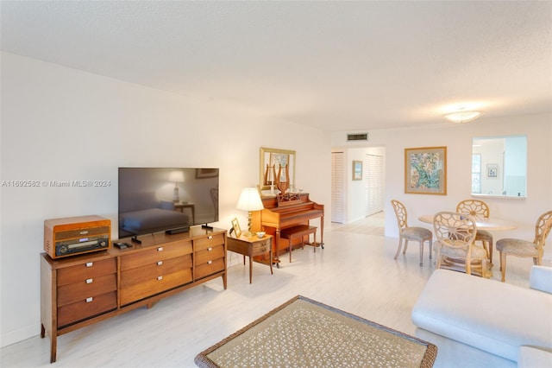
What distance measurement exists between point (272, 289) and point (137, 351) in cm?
155

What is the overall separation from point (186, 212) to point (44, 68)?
1.85m

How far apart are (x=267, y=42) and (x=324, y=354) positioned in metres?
2.26

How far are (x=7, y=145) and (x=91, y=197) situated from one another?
2.48 ft

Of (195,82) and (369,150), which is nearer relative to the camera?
(195,82)

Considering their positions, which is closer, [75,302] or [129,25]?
[129,25]

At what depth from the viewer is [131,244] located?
2.75 m

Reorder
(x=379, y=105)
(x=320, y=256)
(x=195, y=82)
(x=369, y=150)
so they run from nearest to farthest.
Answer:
(x=195, y=82) → (x=379, y=105) → (x=320, y=256) → (x=369, y=150)

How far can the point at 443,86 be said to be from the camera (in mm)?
3094

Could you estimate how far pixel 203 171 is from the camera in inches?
135

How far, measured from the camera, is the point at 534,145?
15.1 feet

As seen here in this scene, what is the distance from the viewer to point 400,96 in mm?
3492

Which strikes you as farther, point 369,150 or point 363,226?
point 369,150

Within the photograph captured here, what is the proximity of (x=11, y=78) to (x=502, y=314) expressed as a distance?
4.16 meters

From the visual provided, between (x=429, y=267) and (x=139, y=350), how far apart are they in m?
3.90

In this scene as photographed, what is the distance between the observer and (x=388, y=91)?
10.8 ft

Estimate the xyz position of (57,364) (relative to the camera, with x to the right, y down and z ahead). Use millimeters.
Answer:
(-1620, 1333, 2078)

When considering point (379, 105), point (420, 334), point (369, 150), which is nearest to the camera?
point (420, 334)

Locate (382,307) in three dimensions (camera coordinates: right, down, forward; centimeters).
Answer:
(111, 129, 293)

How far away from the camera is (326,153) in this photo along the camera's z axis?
6.61 meters

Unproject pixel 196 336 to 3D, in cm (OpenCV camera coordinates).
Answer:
(-69, 132, 243)

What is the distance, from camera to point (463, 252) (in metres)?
3.50

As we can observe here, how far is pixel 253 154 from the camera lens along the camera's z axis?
4.55 m
